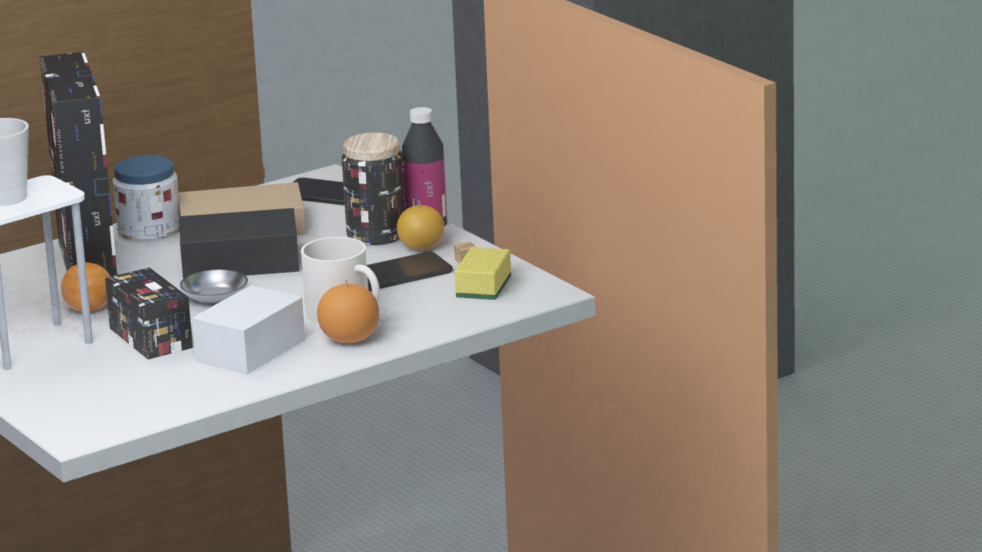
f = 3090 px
What's the distance from my viewpoint to the bottle at pixel (424, 164)? 4.26 metres.
quick check: the spot at pixel (94, 524) or the box at pixel (240, 242) closer to cam? The box at pixel (240, 242).
How far away does the spot at pixel (207, 333) sit from the point where this was shot? 3.89 metres.
what depth is the spot at pixel (653, 388) at 4.52 metres.
Please give distance of the mug at pixel (334, 269) from the bottle at pixel (424, 164). 0.34 metres.
Can you tell how far the mug at pixel (334, 269) is from the camera? 3.98 metres.
how far is the spot at pixel (207, 333) from the spot at pixel (175, 200) in real life 0.46 metres.
Between the box at pixel (240, 242) and the spot at pixel (653, 388), how far is it? 0.71 metres.
